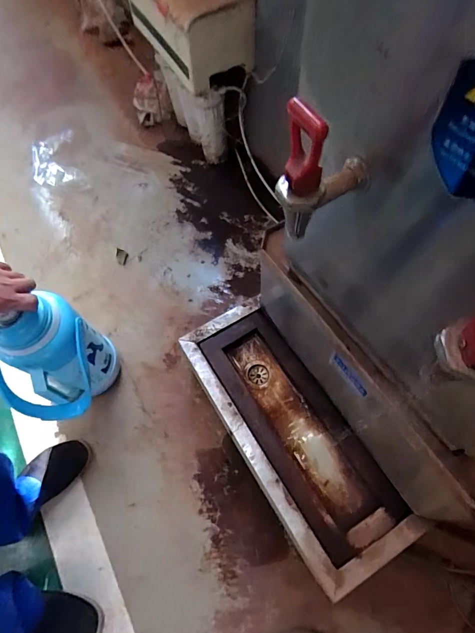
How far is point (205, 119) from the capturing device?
108.1 cm

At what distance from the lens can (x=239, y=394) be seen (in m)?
0.702

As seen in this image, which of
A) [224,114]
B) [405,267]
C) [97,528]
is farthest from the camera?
[224,114]

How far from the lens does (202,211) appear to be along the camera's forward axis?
117.0 centimetres

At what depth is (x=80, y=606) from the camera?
70.8cm

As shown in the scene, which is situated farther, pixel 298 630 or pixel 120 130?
pixel 120 130

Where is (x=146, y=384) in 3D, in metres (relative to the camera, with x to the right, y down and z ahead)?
(-0.234, 0.176, 0.910)

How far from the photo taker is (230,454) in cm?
82.5

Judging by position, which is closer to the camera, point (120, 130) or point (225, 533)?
point (225, 533)

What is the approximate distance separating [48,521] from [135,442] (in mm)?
236

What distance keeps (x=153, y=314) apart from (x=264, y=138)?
0.669 metres

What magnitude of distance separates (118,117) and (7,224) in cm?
56.3

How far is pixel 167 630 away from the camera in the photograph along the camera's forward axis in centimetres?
69.0

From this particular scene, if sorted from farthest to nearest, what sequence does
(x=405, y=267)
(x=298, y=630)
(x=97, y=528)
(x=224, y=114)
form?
(x=224, y=114), (x=405, y=267), (x=97, y=528), (x=298, y=630)

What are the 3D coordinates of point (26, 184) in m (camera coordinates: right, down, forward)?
(-0.751, -0.470, 1.260)

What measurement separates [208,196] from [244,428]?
82.9 centimetres

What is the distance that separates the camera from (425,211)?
0.792m

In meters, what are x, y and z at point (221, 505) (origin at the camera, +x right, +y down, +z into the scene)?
(-0.036, 0.421, 0.786)

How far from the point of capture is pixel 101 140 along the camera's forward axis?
4.279 ft

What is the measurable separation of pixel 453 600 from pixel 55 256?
4.264ft

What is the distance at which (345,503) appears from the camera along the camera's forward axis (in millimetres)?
632

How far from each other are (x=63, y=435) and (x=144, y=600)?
397mm

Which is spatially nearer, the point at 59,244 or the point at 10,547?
the point at 10,547
